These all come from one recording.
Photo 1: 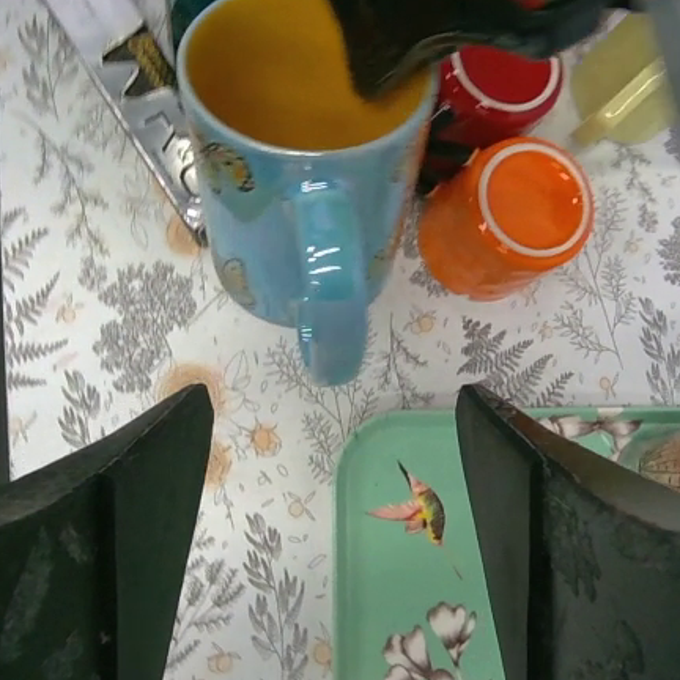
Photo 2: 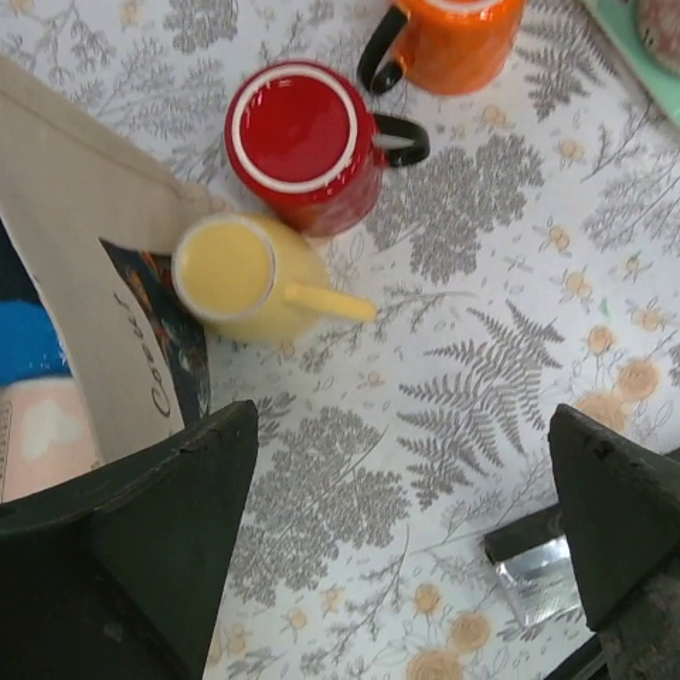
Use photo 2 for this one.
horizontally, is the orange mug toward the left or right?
Right
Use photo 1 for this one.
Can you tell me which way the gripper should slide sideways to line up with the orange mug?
Right
